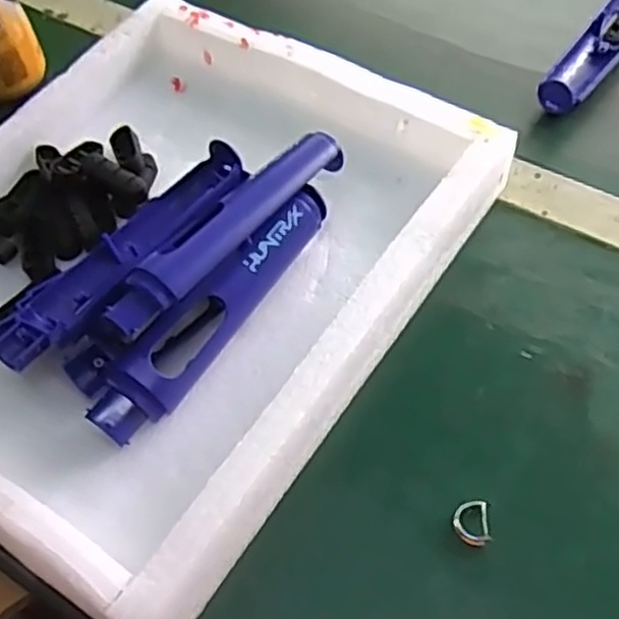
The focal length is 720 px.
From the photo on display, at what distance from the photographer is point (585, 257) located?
0.445 metres

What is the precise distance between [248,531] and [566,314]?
0.224m

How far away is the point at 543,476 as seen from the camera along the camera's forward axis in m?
0.362

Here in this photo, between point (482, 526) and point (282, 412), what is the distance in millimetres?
113

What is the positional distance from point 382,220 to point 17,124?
0.799 feet

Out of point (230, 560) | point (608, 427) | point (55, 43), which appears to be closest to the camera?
point (230, 560)

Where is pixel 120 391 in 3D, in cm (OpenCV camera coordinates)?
(-9.7, 4.4, 36.3)

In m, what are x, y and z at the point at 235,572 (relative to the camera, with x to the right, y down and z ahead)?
(-0.037, 0.133, 0.343)

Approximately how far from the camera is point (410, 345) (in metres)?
0.415

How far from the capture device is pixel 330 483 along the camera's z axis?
14.40 inches

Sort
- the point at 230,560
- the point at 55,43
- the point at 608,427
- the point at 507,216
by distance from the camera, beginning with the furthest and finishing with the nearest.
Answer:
1. the point at 55,43
2. the point at 507,216
3. the point at 608,427
4. the point at 230,560

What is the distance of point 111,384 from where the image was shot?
1.199 ft

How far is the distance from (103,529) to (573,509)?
234 millimetres

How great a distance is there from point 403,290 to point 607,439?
132 mm

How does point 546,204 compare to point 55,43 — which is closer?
point 546,204

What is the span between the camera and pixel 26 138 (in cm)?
47.5

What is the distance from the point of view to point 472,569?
0.338 meters

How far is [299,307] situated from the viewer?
1.362ft

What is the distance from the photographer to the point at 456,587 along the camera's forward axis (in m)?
0.335

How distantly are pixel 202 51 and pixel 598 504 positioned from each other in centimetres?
39.5

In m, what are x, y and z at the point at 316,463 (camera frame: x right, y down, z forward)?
(0.004, 0.084, 0.374)

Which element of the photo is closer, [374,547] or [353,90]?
[374,547]
